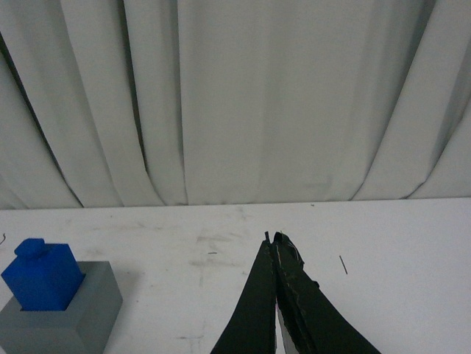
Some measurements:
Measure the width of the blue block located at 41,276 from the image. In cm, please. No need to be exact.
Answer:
7 centimetres
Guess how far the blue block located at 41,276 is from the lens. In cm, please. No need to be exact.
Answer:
28 centimetres
